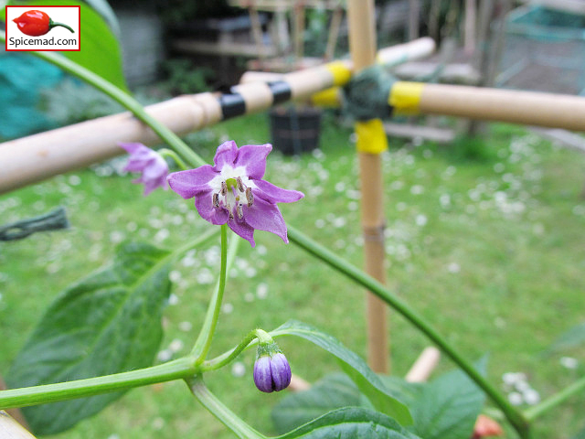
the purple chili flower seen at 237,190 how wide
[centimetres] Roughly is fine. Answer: 2 cm.
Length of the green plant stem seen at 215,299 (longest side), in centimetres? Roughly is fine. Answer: 3 cm.
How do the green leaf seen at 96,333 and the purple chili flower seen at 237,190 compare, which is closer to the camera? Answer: The purple chili flower.
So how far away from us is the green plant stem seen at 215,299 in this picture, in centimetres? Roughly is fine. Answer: 15 cm.
